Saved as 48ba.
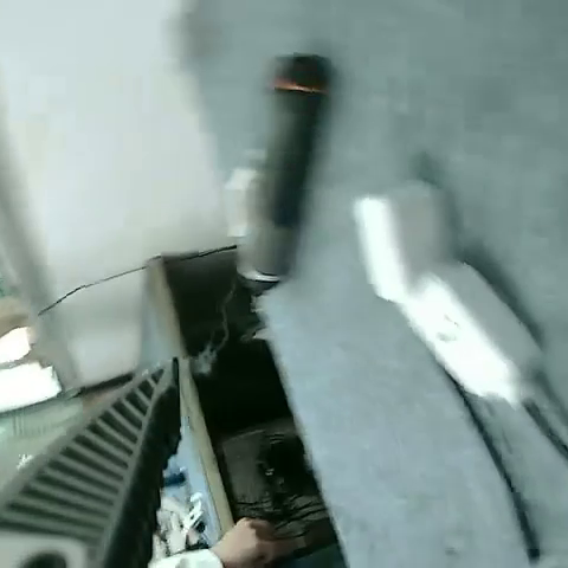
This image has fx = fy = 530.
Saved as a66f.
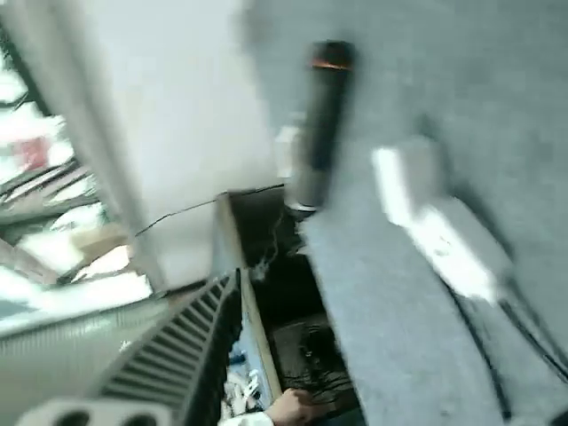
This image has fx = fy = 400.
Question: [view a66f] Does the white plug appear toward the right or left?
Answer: Right.

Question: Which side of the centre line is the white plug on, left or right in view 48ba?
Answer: Right.

